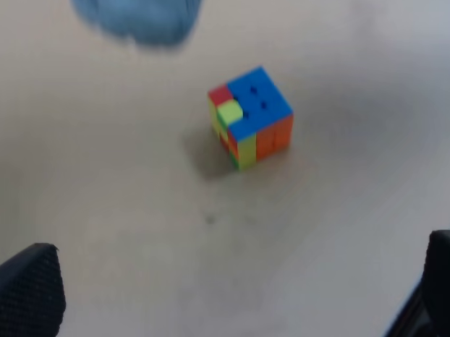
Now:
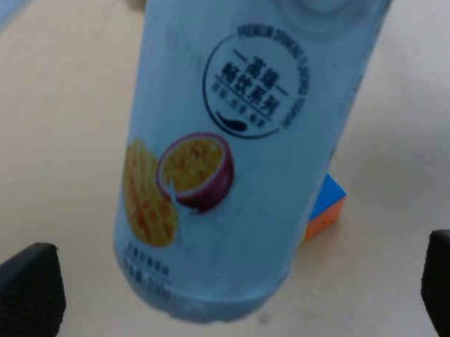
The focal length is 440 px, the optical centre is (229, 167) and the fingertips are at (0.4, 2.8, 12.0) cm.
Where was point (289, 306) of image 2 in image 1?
[233, 211]
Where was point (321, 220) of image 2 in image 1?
[270, 138]
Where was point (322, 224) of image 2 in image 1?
[272, 145]
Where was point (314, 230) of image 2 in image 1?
[264, 148]
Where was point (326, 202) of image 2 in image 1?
[273, 115]
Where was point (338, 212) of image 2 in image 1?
[288, 136]
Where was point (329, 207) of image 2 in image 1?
[278, 123]
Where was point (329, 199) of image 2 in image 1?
[276, 113]
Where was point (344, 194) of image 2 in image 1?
[290, 111]
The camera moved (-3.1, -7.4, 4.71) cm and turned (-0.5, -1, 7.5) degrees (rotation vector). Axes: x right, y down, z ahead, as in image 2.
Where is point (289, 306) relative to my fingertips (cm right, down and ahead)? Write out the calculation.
Match in image 1: (233, 211)
Lens distortion: small
With the camera's turn undone = (233, 211) rotated by (0.5, 1, -7.5) degrees = (246, 206)
Disparity in y = 206 − 306 = -100 px
Pixels from centre = 206 − 167 = 39 px
Depth = (focal length × move down − pixels from centre × move ahead) ÷ disparity = (440 × (-7.4) − 39 × 4.71) ÷ (-100) = (-3256 − 183.69) ÷ (-100) = -3439.69 ÷ (-100) = 34.4 cm
Right of the camera = (x − centre x) × depth ÷ focal length = (289 − 229) × 34.4 ÷ 440 = 4.7 cm
Down from the camera = (y − centre y) × depth ÷ focal length = (306 − 167) × 34.4 ÷ 440 = 10.9 cm
Offset = (right, down, depth) − fingertips = (4.7, 10.9, 34.4) − (0.4, 2.8, 12.0) = (4.3, 8.1, 22.4) cm
Between the fingers? no
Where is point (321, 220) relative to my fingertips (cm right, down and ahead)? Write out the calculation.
Match in image 1: (270, 138)
Lens distortion: small
With the camera's turn undone = (270, 138) rotated by (0.5, 1, -7.5) degrees = (273, 128)
Disparity in y = 128 − 220 = -92 px
Pixels from centre = 128 − 167 = -39 px
Depth = (focal length × move down − pixels from centre × move ahead) ÷ disparity = (440 × (-7.4) − (-39) × 4.71) ÷ (-92) = (-3256 − (-183.69)) ÷ (-92) = -3072.31 ÷ (-92) = 33.4 cm
Right of the camera = (x − centre x) × depth ÷ focal length = (321 − 229) × 33.4 ÷ 440 = 7.0 cm
Down from the camera = (y − centre y) × depth ÷ focal length = (220 − 167) × 33.4 ÷ 440 = 4.0 cm
Offset = (right, down, depth) − fingertips = (7.0, 4.0, 33.4) − (0.4, 2.8, 12.0) = (6.6, 1.2, 21.4) cm
Between the fingers? no
